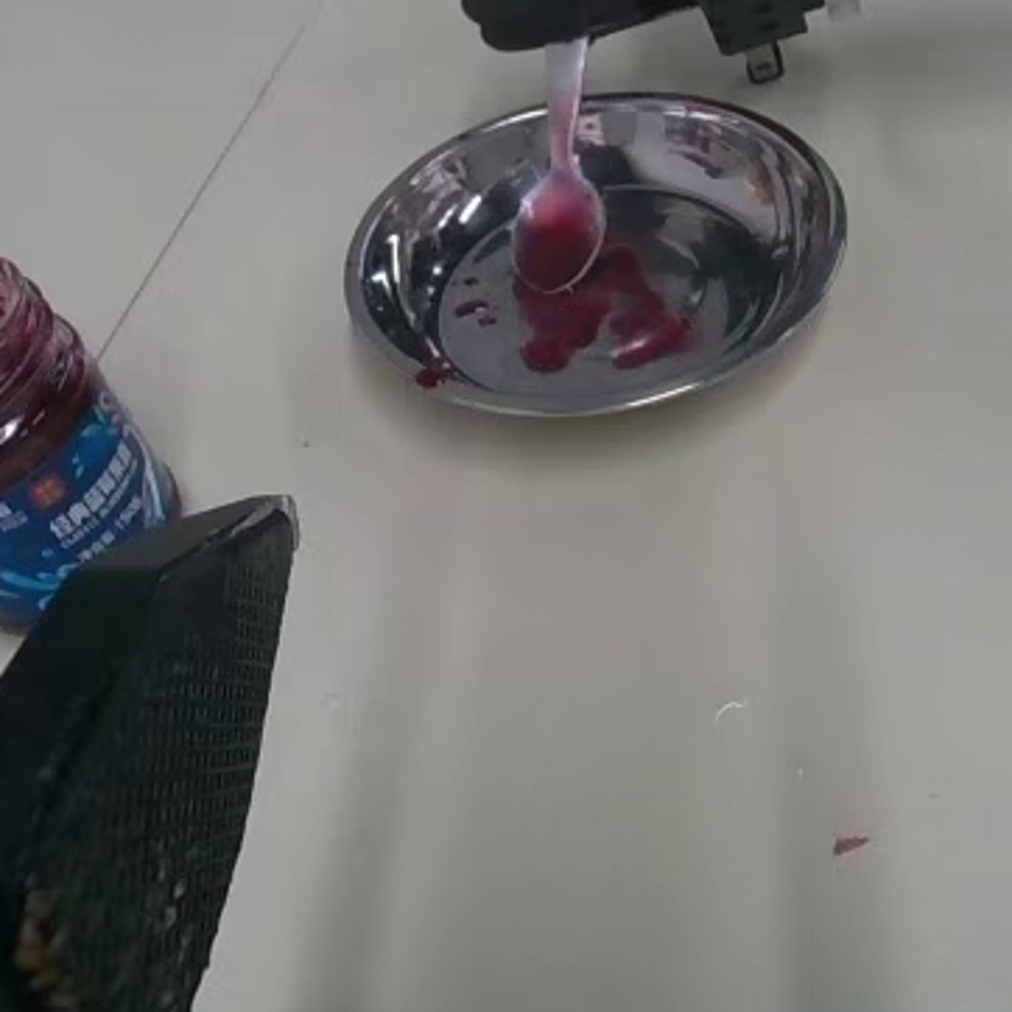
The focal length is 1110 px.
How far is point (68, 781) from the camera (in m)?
0.061
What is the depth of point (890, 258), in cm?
31.4
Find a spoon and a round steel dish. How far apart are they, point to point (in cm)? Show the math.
Spoon: at (560, 227), depth: about 31.7 cm
Round steel dish: at (728, 222), depth: about 32.0 cm
Difference across the image: about 4.8 cm
Depth difference = 32.0 - 31.7 = 0.3 cm
Straight-line distance = sqrt(difference across the image^2 + depth difference^2) = sqrt(4.8^2 + 0.3^2) = 4.8 cm
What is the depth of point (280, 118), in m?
0.421
